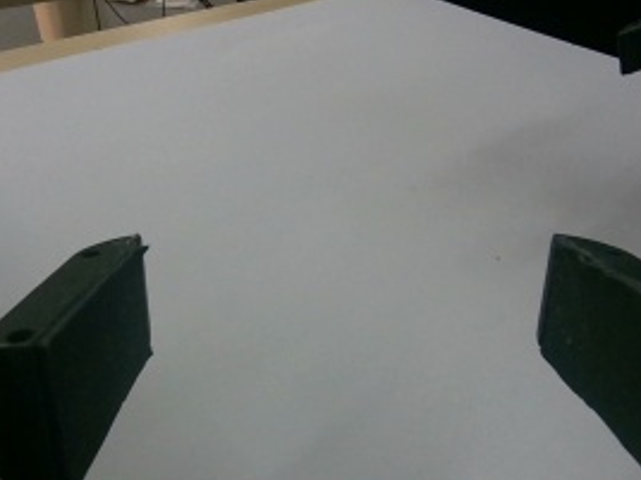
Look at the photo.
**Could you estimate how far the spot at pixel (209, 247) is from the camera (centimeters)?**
About 26.9 centimeters.

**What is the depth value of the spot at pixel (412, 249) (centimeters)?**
About 28.4 centimeters.

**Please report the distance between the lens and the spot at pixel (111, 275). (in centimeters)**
About 8.1 centimeters.

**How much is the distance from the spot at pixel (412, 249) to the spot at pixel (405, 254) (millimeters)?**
About 6 millimeters.

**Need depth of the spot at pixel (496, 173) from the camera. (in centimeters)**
About 35.0 centimeters.

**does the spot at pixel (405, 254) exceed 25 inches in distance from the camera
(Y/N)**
N.

